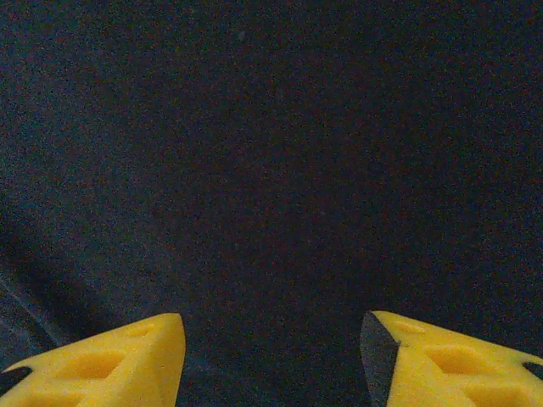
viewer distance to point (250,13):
13.7 cm
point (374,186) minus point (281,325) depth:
-2.8 cm
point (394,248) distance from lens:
13.8 cm
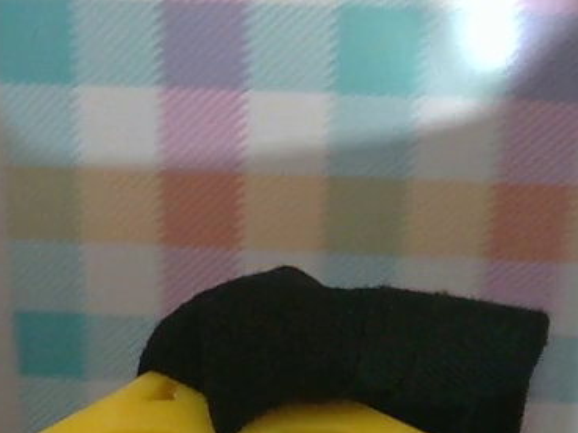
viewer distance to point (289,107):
62.7 cm
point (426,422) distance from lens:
7.9 cm
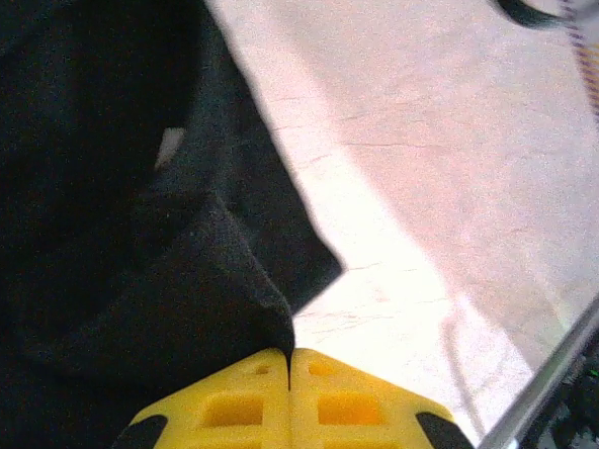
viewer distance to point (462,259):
31.5 cm
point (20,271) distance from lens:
14.9 cm
